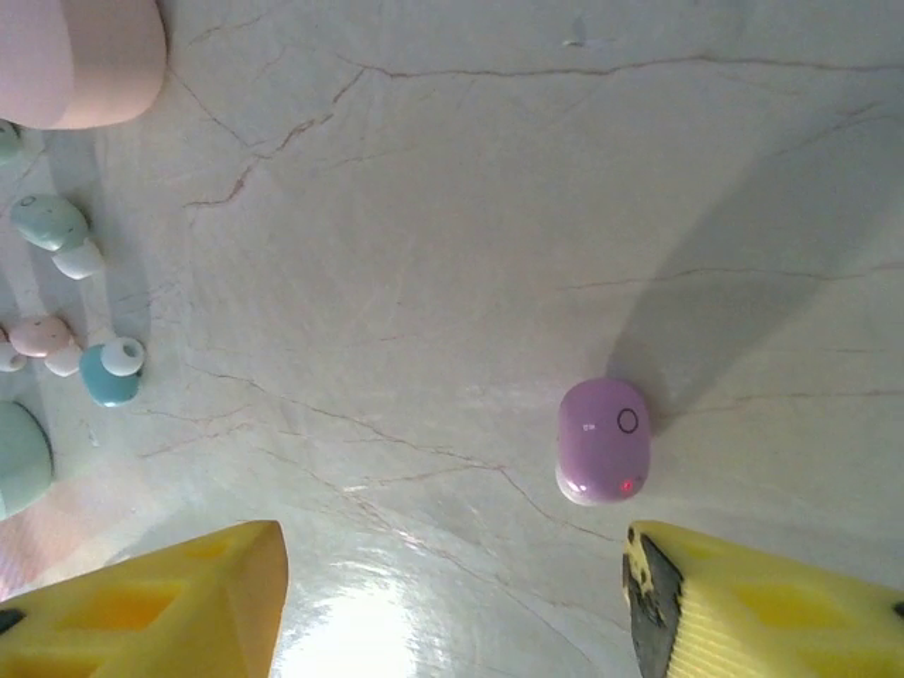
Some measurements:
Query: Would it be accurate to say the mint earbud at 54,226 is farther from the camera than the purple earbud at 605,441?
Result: Yes
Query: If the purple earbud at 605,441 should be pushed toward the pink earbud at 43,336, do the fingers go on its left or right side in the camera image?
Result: Right
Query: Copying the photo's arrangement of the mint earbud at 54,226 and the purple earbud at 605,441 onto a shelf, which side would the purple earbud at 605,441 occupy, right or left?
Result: Right
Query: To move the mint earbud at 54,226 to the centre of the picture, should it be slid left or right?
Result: Right
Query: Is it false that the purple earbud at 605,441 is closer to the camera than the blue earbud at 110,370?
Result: No
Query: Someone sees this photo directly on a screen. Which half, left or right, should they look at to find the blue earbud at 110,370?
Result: Left
